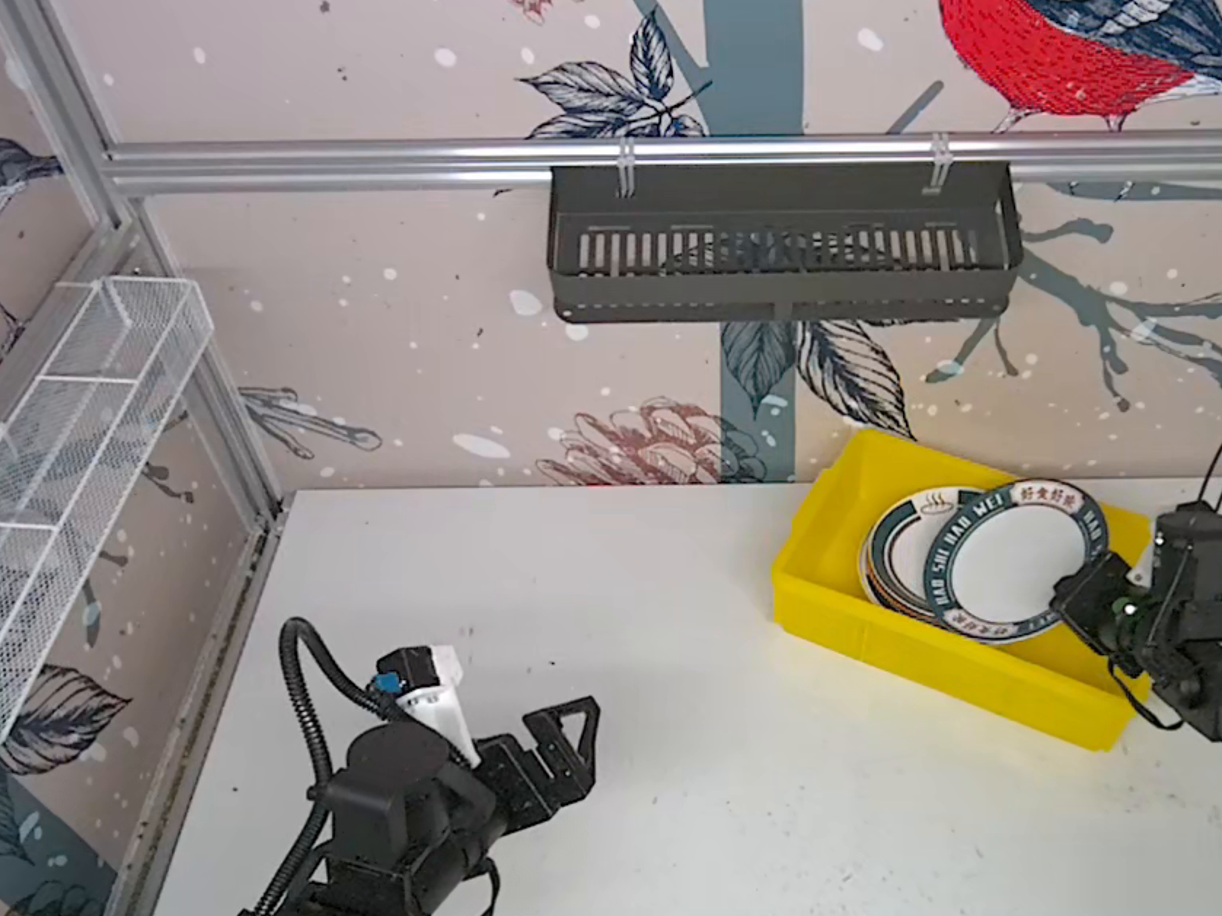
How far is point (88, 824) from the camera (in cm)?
96.1
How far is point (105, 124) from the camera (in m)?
0.95
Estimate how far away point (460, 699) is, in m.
0.73
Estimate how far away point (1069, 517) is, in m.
1.01
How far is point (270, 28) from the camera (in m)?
0.91
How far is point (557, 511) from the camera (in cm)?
126.9
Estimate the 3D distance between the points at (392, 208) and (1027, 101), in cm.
61.3
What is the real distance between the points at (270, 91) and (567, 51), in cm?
26.5
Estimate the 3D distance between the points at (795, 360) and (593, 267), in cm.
29.2
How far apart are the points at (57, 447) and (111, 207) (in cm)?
27.1
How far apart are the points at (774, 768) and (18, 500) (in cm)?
66.3
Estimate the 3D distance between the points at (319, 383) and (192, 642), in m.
0.32
